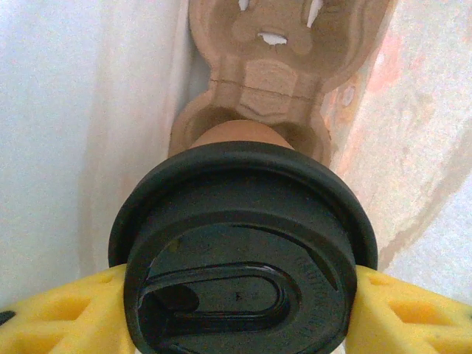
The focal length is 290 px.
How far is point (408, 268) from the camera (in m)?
0.290
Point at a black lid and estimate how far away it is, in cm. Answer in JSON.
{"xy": [241, 237], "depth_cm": 7.2}
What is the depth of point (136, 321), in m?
0.079
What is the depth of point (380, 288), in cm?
7.4
